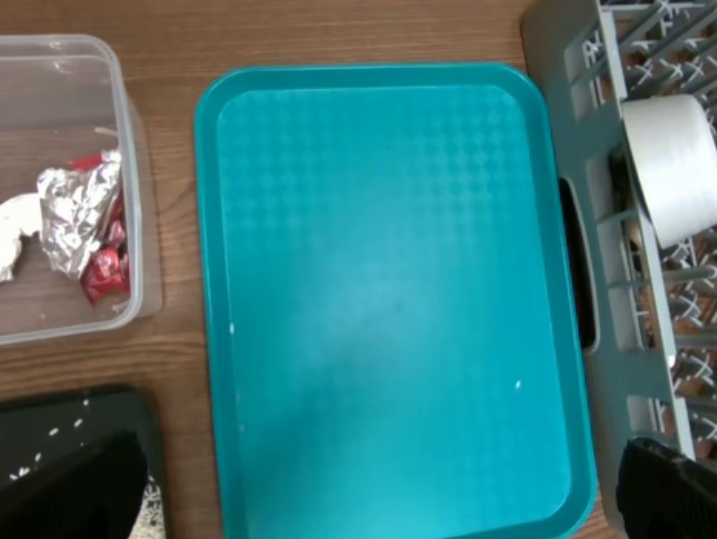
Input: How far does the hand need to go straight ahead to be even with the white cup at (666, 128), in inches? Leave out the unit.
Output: 11.0
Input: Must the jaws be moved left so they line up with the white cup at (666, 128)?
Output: no
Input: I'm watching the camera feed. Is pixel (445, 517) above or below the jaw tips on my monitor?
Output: below
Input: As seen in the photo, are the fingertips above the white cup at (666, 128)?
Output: no
